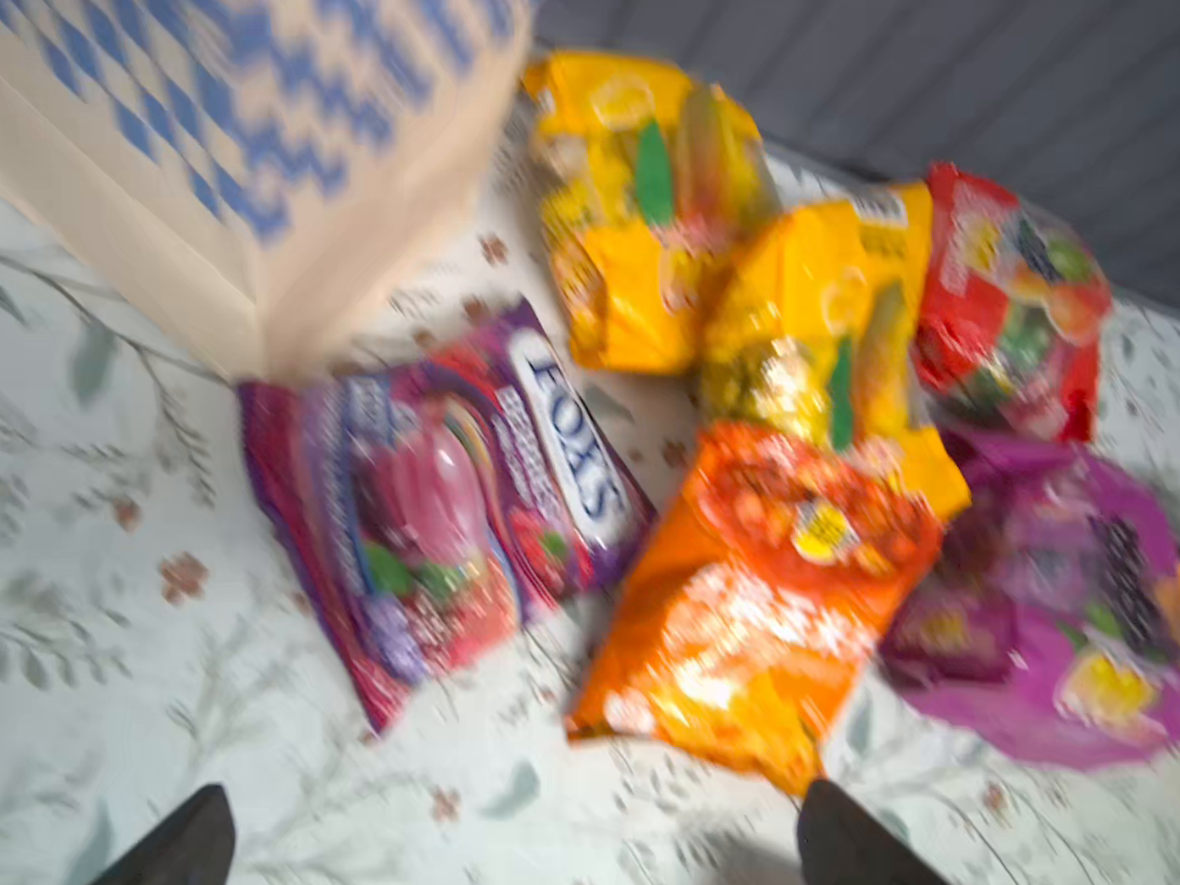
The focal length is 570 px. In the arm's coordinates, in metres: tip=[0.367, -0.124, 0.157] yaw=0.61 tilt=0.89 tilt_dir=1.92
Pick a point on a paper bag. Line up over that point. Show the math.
Paper bag: at (244, 140)
Where the gripper would land: (396, 772)
Gap right in the picture ≈ -0.062 m
Gap up in the picture ≈ 0.133 m
Picture right, in the arm's axes = (cos(yaw), sin(yaw)) = (cos(0.61), sin(0.61)) = (0.820, 0.573)
Picture up, in the arm's axes = (-sin(yaw), cos(yaw)) = (-0.573, 0.820)
Move = gap right × picture right + gap up × picture up = -0.062 × (0.820, 0.573) + 0.133 × (-0.573, 0.820) = (-0.127, 0.074) m
Target = tip + move = (0.367, -0.124) + (-0.127, 0.074) = (0.240, -0.050) m
Length of the move = √((-0.127)² + 0.074²) = 0.147 m
Lined up to begin with (within 0.02 m)? 0.147 ≥ 0.02, so no
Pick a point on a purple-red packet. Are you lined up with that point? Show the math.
Purple-red packet: at (447, 517)
Where the gripper would land: (396, 772)
Gap right in the picture ≈ 0.009 m
Gap up in the picture ≈ 0.086 m
Picture right, in the arm's axes = (cos(yaw), sin(yaw)) = (cos(0.61), sin(0.61)) = (0.820, 0.573)
Picture up, in the arm's axes = (-sin(yaw), cos(yaw)) = (-0.573, 0.820)
Move = gap right × picture right + gap up × picture up = 0.009 × (0.820, 0.573) + 0.086 × (-0.573, 0.820) = (-0.042, 0.076) m
Target = tip + move = (0.367, -0.124) + (-0.042, 0.076) = (0.325, -0.048) m
Length of the move = √((-0.042)² + 0.076²) = 0.087 m
Lined up (within 0.02 m)? 0.087 ≥ 0.02, so no
